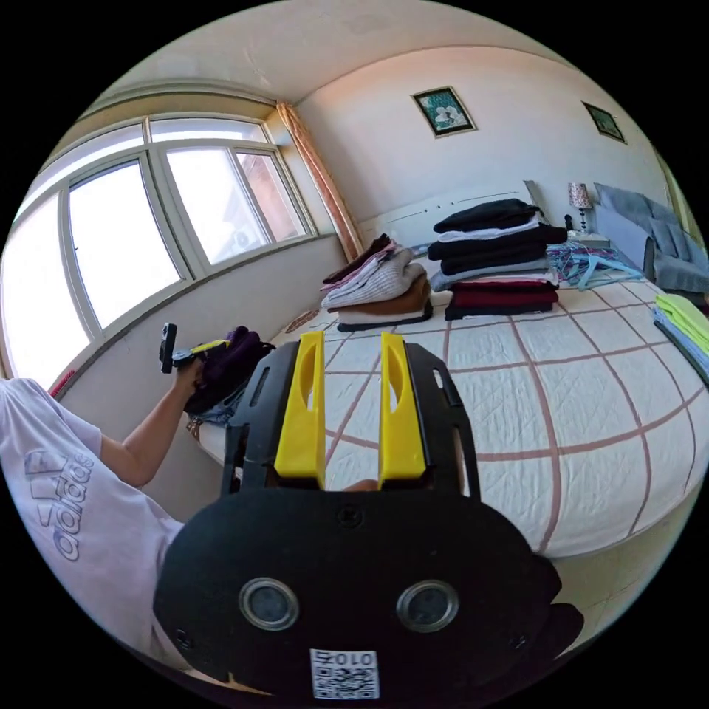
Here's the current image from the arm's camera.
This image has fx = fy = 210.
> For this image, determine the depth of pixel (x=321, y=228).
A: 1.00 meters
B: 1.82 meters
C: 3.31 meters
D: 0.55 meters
B
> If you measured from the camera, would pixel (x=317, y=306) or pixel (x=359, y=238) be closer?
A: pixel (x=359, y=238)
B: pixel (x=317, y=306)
B
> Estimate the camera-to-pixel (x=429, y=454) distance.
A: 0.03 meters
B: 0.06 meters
B
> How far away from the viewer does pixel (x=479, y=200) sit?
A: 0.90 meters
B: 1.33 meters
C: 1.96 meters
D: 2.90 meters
B
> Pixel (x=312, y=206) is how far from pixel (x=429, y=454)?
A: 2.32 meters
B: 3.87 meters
A
